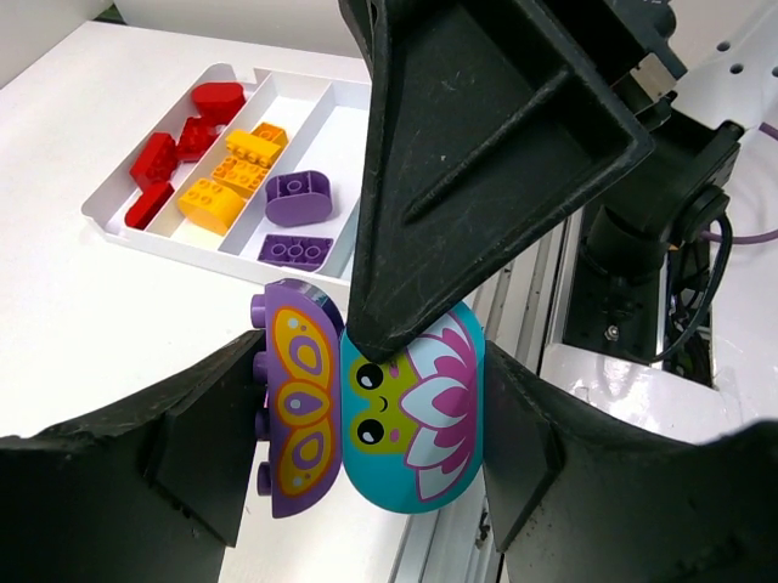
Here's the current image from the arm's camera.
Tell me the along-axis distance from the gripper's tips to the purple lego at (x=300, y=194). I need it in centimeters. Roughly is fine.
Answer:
26 centimeters
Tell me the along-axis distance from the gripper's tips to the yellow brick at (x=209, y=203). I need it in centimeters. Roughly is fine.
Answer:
26 centimeters
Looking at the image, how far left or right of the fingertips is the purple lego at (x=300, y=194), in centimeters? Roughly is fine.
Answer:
left by 8 centimeters
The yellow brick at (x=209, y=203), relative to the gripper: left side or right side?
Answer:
left
